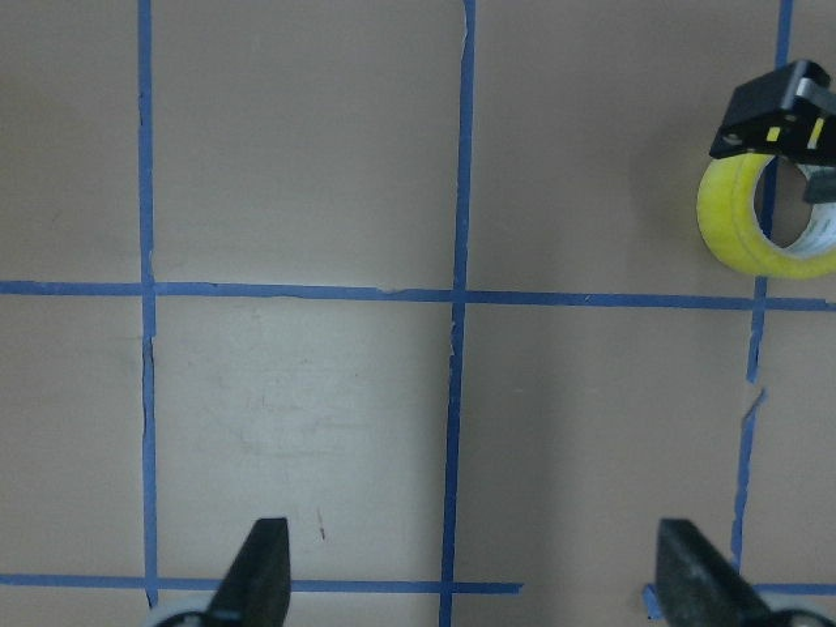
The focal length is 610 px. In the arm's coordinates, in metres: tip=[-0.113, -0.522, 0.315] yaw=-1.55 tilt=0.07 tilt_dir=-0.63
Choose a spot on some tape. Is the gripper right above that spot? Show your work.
Tape: at (726, 218)
Going straight down, the gripper lands at: (424, 364)
Offset right in the image: about 0.218 m
Offset up in the image: about 0.104 m
Image right, in the arm's axes = (cos(yaw), sin(yaw)) = (cos(-1.55), sin(-1.55)) = (0.021, -1.000)
Image up, in the arm's axes = (-sin(yaw), cos(yaw)) = (1.000, 0.021)
Move = offset right * image right + offset up * image up = 0.218 * (0.021, -1.000) + 0.104 * (1.000, 0.021) = (0.109, -0.216) m
Target = tip + move = (-0.113, -0.522) + (0.109, -0.216) = (-0.004, -0.738) m
Distance to move = sqrt(0.109^2 + (-0.216)^2) = 0.242 m
Lined up (within 0.02 m)? 0.242 >= 0.02, so no
